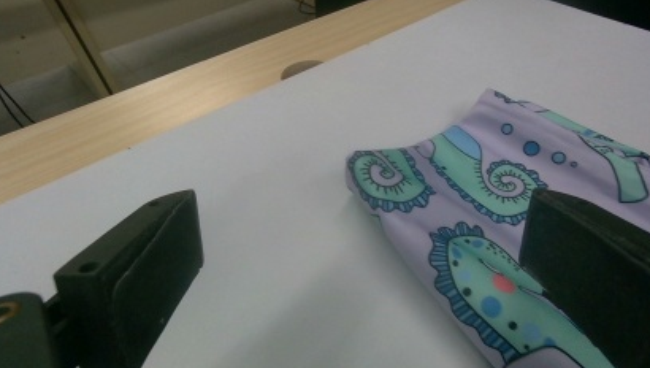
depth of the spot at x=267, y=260 156 millimeters
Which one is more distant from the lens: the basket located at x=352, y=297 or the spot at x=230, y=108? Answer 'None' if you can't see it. None
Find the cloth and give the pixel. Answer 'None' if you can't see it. x=482, y=253
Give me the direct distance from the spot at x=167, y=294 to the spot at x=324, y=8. 1290 millimeters
